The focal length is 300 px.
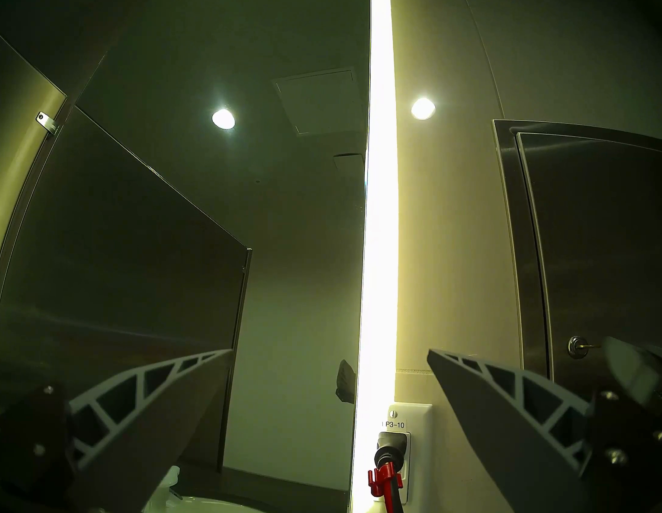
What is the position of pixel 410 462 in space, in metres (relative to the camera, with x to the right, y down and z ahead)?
(0.074, 0.190, 0.246)

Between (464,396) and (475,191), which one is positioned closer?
(464,396)

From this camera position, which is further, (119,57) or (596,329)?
(119,57)

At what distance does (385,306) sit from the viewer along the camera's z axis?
0.30 meters

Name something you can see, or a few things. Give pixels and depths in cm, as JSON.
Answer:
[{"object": "key", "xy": [583, 346], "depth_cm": 23.3}]

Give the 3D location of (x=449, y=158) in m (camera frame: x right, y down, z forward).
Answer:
(0.144, -0.119, 0.351)

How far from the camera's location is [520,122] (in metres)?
0.34

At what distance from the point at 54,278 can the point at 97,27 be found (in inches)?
27.65

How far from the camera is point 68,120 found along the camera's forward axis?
53.7cm

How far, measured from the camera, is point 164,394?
0.229 feet

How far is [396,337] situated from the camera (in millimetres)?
295

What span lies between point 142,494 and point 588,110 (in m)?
0.55

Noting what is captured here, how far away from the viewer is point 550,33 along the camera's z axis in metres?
0.40

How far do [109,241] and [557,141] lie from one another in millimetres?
826

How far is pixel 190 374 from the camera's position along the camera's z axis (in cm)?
8.0

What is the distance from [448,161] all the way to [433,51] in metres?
0.21

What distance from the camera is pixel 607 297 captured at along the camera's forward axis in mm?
242

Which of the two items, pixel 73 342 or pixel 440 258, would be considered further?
pixel 73 342
